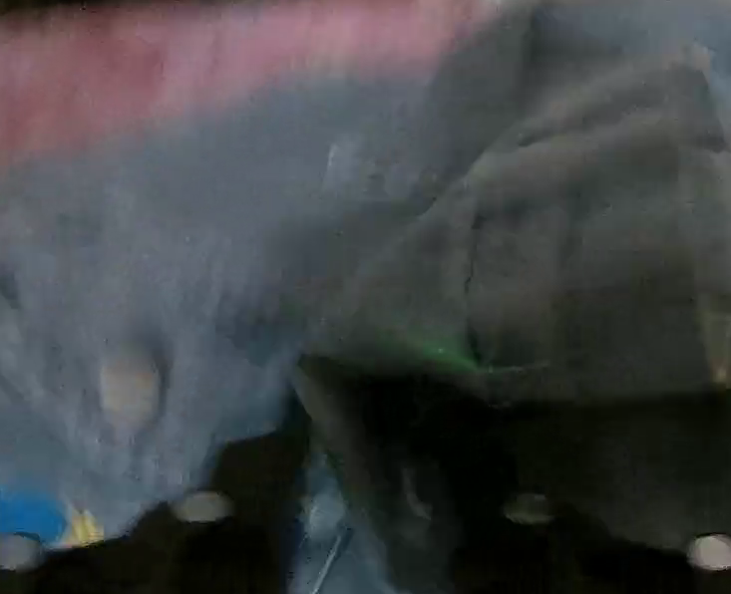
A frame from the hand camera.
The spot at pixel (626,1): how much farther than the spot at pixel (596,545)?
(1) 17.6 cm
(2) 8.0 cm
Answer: 1
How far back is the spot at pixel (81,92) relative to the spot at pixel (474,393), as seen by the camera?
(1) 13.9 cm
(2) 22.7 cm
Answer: 2
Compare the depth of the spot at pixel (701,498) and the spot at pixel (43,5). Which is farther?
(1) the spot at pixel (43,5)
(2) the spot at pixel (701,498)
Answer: 1
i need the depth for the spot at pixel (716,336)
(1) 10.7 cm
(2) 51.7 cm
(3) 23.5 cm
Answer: 1
